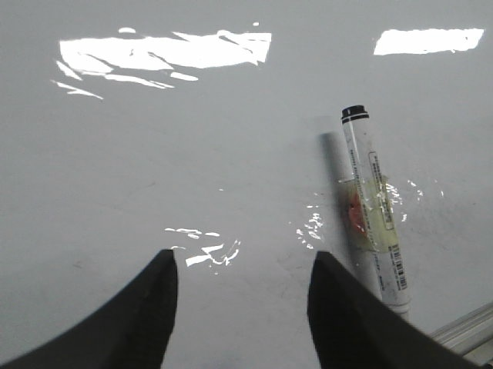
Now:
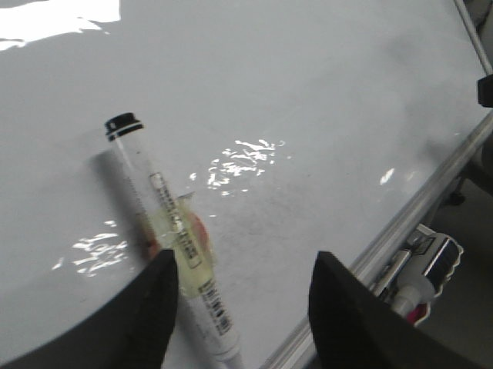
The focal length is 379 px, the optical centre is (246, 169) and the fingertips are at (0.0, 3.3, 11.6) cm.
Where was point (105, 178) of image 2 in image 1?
[326, 151]
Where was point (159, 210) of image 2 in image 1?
[370, 179]
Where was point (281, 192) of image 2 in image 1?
[448, 209]
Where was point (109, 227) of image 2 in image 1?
[323, 186]
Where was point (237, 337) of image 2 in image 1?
[409, 299]
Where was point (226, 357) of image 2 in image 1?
[398, 309]
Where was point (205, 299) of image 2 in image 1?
[392, 257]
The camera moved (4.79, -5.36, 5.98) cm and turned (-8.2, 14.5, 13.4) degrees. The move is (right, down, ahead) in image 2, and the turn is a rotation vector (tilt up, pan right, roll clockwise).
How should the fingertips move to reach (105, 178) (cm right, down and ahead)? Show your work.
Match in image 1: (326, 151)
Lens distortion: small
Corrected for the turn = (326, 151) rotated by (8.2, -14.5, -13.4) degrees = (218, 90)
Shift in x = 218 - 105 = 113 px
Pixels from centre = 218 - 246 = -28 px
Depth = (focal length * move right - pixels from centre * move ahead) / shift = (379 * 4.79 - (-28) * 5.98) / 113 = (1815.41 - (-167.44)) / 113 = 1982.85 / 113 = 17.5 cm
Right of the camera = (x - centre x) * depth / focal length = (105 - 246) * 17.5 / 379 = -6.5 cm
Down from the camera = (y - centre y) * depth / focal length = (178 - 169) * 17.5 / 379 = 0.4 cm
Offset = (right, down, depth) - fingertips = (-6.5, 0.4, 17.5) - (0.0, 3.3, 11.6) = (-6.5, -2.9, 5.9) cm
If I closed now, would that point be between the fingertips? no
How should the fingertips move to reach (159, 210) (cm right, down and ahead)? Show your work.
Match in image 1: (370, 179)
Lens distortion: small
Corrected for the turn = (370, 179) rotated by (8.2, -14.5, -13.4) degrees = (264, 108)
Shift in x = 264 - 159 = 105 px
Pixels from centre = 264 - 246 = 18 px
Depth = (focal length * move right - pixels from centre * move ahead) / shift = (379 * 4.79 - 18 * 5.98) / 105 = (1815.41 - 107.64) / 105 = 1707.77 / 105 = 16.3 cm
Right of the camera = (x - centre x) * depth / focal length = (159 - 246) * 16.3 / 379 = -3.7 cm
Down from the camera = (y - centre y) * depth / focal length = (210 - 169) * 16.3 / 379 = 1.8 cm
Offset = (right, down, depth) - fingertips = (-3.7, 1.8, 16.3) - (0.0, 3.3, 11.6) = (-3.7, -1.5, 4.7) cm
If I closed now, would that point be between the fingertips? no
